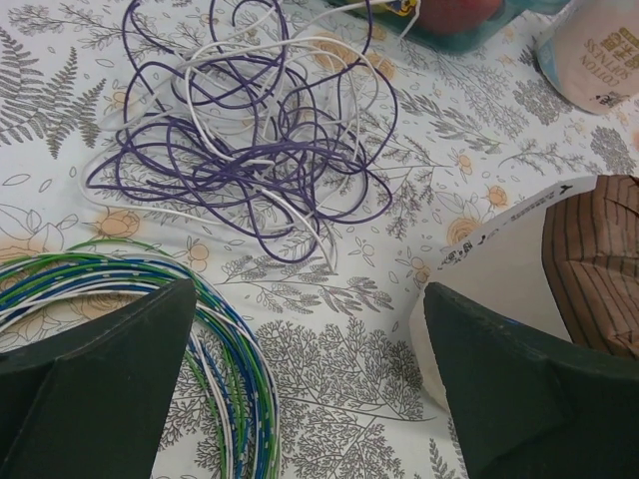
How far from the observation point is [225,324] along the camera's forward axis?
0.202 meters

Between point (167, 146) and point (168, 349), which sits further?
point (167, 146)

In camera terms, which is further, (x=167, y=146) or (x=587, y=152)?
(x=587, y=152)

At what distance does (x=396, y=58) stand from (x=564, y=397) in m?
0.325

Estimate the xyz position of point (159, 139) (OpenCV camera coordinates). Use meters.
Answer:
(-0.093, -0.063, 0.237)

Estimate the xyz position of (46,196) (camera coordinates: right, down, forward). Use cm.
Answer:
(-14.1, -2.5, 20.5)

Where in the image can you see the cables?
(251, 140)

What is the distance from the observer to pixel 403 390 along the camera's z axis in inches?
9.07

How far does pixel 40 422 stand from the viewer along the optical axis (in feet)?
0.217

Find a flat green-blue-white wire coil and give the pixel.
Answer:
[262,401]

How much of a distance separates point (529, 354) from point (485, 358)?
0.018 meters

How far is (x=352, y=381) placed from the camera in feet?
0.731

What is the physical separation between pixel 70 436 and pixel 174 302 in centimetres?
5.8

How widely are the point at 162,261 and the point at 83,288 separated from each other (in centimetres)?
3.9

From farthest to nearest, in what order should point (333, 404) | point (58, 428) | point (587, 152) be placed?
point (587, 152) → point (333, 404) → point (58, 428)

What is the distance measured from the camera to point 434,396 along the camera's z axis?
0.715 ft

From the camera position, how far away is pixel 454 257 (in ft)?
0.668

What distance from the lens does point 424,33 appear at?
1.101ft

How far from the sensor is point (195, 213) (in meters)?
0.229
